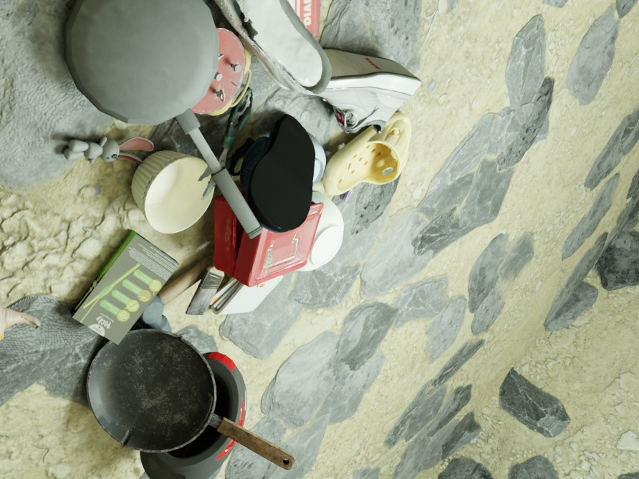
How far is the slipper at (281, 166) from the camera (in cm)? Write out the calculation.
Opposite edges: (287, 114), (277, 232)
Actual size parallel to the image plane ≈ 17.6 cm
Size in pixels = √((287 − 277)² + (232 − 114)²) = 118 px
Focal length ≈ 660 px
Distance from the camera = focal length × actual size / size in pixels = 660 × 17.6 / 118 = 98.4 cm
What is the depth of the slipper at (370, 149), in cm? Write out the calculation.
Opposite edges: (317, 188), (410, 140)
Actual size parallel to the image plane ≈ 19.1 cm
Size in pixels = √((410 − 317)² + (188 − 140)²) = 105 px
Distance from the camera = focal length × actual size / size in pixels = 660 × 19.1 / 105 = 120.1 cm
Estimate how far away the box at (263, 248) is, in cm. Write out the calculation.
Opposite edges: (213, 238), (315, 238)
Actual size parallel to the image plane ≈ 16.1 cm
Size in pixels = 315 − 213 = 102 px
Distance from the camera = focal length × actual size / size in pixels = 660 × 16.1 / 102 = 104.2 cm
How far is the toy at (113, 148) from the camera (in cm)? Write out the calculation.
Opposite edges: (63, 148), (153, 150)
Actual size parallel to the image plane ≈ 11.4 cm
Size in pixels = √((153 − 63)² + (150 − 148)²) = 90 px
Distance from the camera = focal length × actual size / size in pixels = 660 × 11.4 / 90 = 83.6 cm
